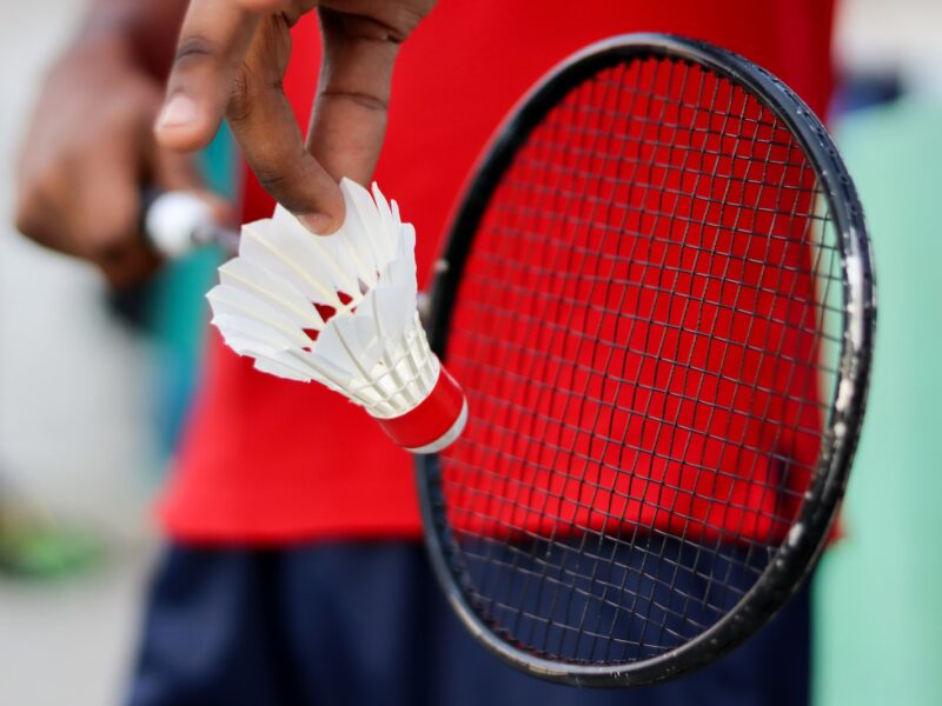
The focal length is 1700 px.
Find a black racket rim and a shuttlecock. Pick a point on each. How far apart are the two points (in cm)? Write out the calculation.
Black racket rim: at (849, 358), depth ≈ 48.1 cm
Shuttlecock: at (342, 315), depth ≈ 49.6 cm
Difference in the image plane ≈ 14.5 cm
Depth difference = 49.6 - 48.1 = 1.5 cm
Total distance = sqrt(difference in the image plane^2 + depth difference^2) = sqrt(14.5^2 + 1.5^2) = 14.6 cm
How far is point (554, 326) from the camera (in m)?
0.619
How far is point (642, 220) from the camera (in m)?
0.599
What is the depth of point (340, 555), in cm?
71.9
